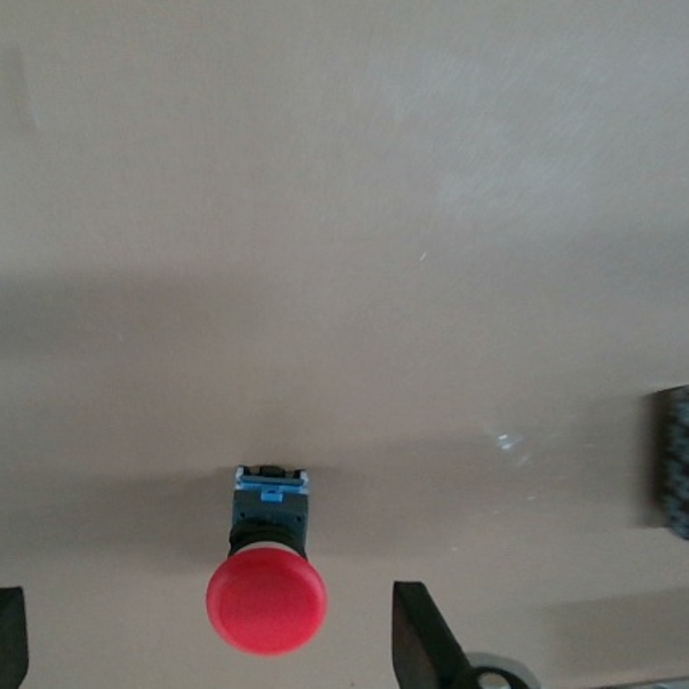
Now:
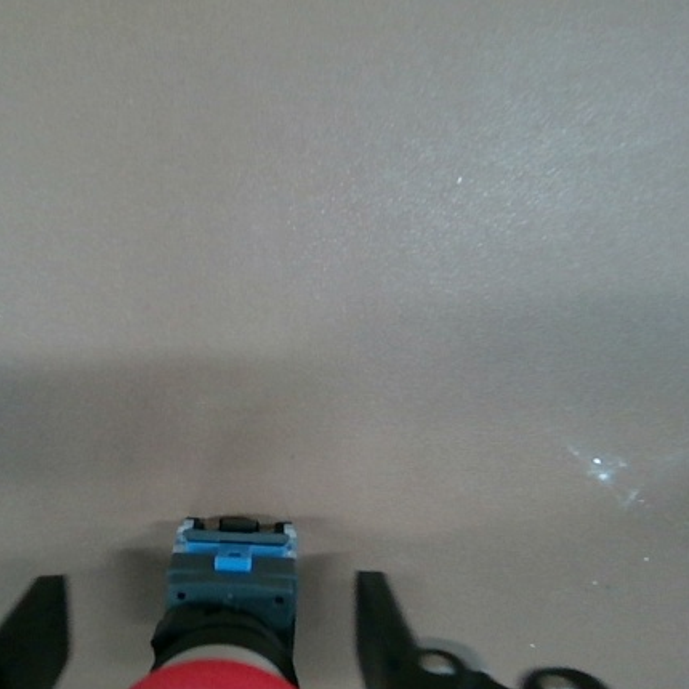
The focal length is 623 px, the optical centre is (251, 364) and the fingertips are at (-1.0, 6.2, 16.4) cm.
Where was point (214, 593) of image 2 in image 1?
[261, 513]
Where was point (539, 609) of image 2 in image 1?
[459, 527]
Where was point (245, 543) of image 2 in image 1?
[277, 484]
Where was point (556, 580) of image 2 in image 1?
[471, 509]
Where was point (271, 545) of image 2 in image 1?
[293, 485]
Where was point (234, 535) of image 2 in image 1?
[270, 479]
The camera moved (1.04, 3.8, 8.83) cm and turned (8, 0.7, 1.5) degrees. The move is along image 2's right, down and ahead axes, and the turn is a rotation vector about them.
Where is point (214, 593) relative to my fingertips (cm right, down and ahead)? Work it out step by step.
Match in image 1: (261, 513)
Lens distortion: small
Without the rotation = (261, 513) rotated by (-8, -0.7, -1.5) degrees = (259, 609)
Disparity in x = 259 - 214 = 45 px
Pixels from centre = 259 - 251 = 8 px
Depth = (focal length · move right - pixels from centre · move ahead) / disparity = (623 · 1.04 - 8 · 8.83) / 45 = (647.92 - 70.64) / 45 = 577.28 / 45 = 12.8 cm
Right of the camera = (x - centre x) · depth / focal length = (214 - 251) · 12.8 / 623 = -0.8 cm
Down from the camera = (y - centre y) · depth / focal length = (593 - 364) · 12.8 / 623 = 4.7 cm
Offset = (right, down, depth) - fingertips = (-0.8, 4.7, 12.8) - (-1.0, 6.2, 16.4) = (0.2, -1.5, -3.6) cm
Between the fingers? no
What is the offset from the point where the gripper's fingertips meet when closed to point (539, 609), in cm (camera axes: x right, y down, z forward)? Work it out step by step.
Match in image 1: (459, 527)
Lens distortion: small
Without the rotation = (459, 527) rotated by (-8, -0.7, -1.5) degrees = (466, 617)
Disparity in x = 466 - 539 = -73 px
Pixels from centre = 466 - 251 = 215 px
Depth = (focal length · move right - pixels from centre · move ahead) / disparity = (623 · 1.04 - 215 · 8.83) / (-73) = (647.92 - 1898.45) / (-73) = -1250.53 / (-73) = 17.1 cm
Right of the camera = (x - centre x) · depth / focal length = (539 - 251) · 17.1 / 623 = 7.9 cm
Down from the camera = (y - centre y) · depth / focal length = (609 - 364) · 17.1 / 623 = 6.7 cm
Offset = (right, down, depth) - fingertips = (7.9, 6.7, 17.1) - (-1.0, 6.2, 16.4) = (8.9, 0.5, 0.7) cm
Between the fingers? no
